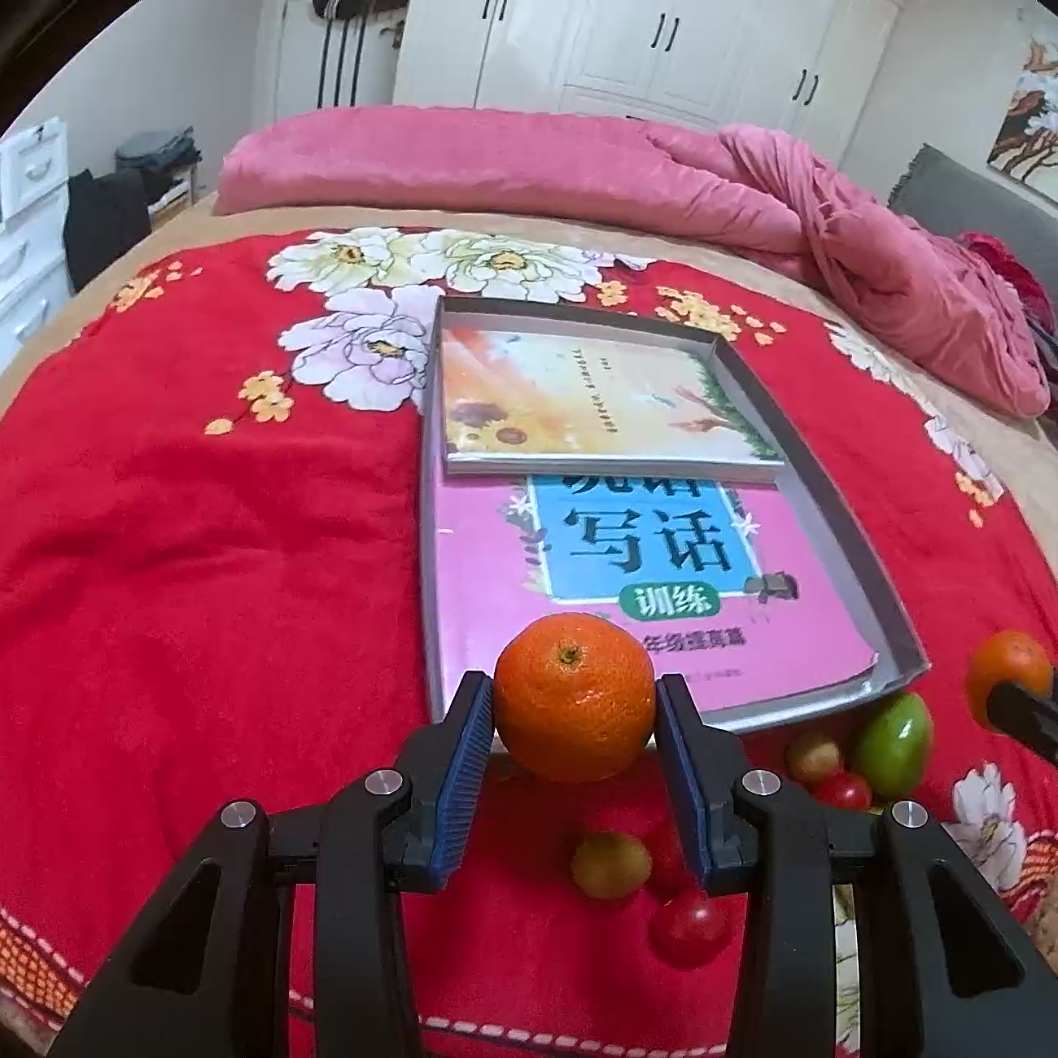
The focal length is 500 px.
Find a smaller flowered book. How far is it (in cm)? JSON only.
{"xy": [588, 400], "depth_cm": 29.5}
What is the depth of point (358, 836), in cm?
6.2
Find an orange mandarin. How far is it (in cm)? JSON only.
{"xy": [574, 717], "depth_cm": 9.9}
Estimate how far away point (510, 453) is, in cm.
24.2
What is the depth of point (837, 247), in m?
0.56
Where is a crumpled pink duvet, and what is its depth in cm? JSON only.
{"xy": [872, 245], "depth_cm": 50.2}
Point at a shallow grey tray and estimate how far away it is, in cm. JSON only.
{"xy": [842, 522], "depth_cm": 26.2}
